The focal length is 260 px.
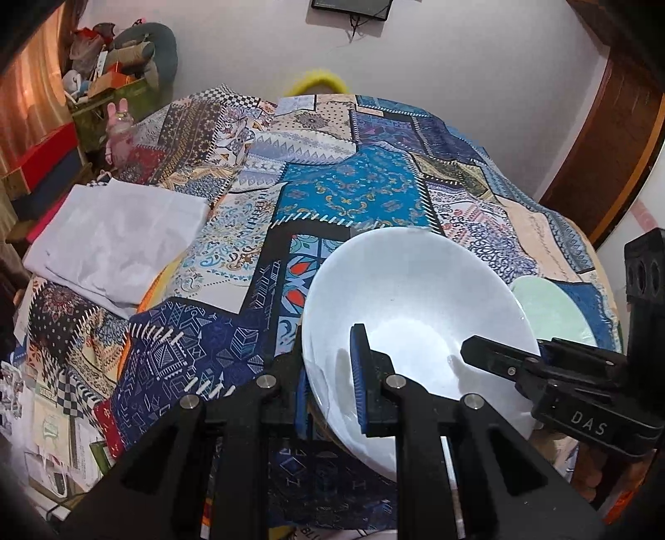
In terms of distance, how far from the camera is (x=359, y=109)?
0.674m

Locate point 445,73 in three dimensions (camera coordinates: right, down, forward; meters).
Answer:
(0.687, -1.195, 1.113)

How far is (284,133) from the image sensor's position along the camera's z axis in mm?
486

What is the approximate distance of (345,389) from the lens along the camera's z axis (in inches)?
4.60

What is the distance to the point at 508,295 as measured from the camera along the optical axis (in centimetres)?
14.4

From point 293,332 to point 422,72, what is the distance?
163.8 cm

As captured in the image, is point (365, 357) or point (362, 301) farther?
point (362, 301)

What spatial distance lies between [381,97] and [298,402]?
163.8 cm

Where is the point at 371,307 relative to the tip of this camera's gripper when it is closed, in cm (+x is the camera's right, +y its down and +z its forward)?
(2.3, -1.2, 2.0)

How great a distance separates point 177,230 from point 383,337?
0.417 metres

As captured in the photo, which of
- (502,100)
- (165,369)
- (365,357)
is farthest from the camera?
(502,100)

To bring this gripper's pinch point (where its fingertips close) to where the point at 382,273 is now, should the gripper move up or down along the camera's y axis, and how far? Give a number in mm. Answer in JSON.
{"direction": "up", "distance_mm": 32}

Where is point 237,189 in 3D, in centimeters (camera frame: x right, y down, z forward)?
(-17.1, -14.2, 42.1)

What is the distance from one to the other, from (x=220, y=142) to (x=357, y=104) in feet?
1.449

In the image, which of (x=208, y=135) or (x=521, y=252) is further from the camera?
(x=208, y=135)

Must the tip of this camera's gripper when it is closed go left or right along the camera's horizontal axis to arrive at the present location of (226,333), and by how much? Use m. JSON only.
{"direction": "left", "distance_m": 0.082}

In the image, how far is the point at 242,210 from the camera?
0.356 m

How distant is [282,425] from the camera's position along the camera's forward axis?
66mm

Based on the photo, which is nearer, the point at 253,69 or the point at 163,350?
the point at 163,350

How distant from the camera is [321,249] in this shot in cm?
25.4

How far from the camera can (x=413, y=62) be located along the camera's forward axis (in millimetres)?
1074

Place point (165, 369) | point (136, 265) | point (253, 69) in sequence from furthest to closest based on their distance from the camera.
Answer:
point (253, 69) > point (136, 265) > point (165, 369)

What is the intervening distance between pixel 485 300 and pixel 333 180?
10.32 inches

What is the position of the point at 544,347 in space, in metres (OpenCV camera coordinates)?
(0.153, 0.057, 0.131)

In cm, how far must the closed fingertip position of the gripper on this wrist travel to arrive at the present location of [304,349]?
3.6

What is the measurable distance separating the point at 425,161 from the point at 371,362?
49.0 centimetres

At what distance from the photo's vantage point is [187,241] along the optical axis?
1.310 feet
